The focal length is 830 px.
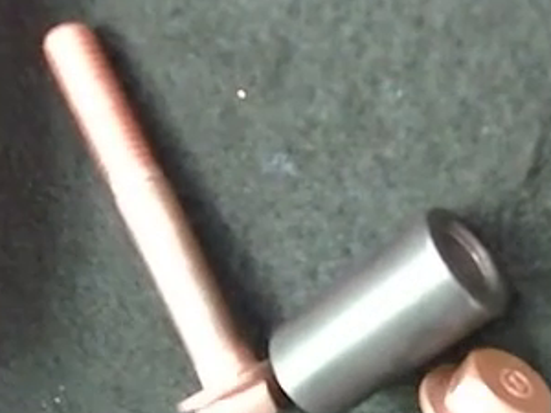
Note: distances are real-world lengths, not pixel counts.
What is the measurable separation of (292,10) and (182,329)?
2.22 inches

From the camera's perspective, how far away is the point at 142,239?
147 millimetres

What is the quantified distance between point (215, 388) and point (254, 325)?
1.5 centimetres

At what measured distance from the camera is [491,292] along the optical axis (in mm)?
120

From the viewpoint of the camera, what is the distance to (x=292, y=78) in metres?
0.134

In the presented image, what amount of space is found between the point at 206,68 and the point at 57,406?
0.296ft

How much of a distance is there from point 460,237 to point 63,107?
0.081m

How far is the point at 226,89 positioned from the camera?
14.1 centimetres

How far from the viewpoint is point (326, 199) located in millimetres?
136

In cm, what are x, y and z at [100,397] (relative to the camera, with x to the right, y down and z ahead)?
(-3.8, 4.1, 18.0)

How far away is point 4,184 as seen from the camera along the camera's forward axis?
177 mm

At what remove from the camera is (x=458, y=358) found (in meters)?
0.130

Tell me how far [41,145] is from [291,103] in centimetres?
5.8

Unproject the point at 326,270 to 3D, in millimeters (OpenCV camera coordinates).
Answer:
(9, 11, 140)

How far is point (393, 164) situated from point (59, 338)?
0.091 metres

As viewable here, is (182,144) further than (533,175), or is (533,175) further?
(182,144)

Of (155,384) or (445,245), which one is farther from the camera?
(155,384)

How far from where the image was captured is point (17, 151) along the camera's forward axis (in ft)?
0.564

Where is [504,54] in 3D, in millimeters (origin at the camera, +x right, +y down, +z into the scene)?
(31, -21, 115)

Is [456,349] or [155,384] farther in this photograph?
[155,384]

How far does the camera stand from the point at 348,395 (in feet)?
0.435
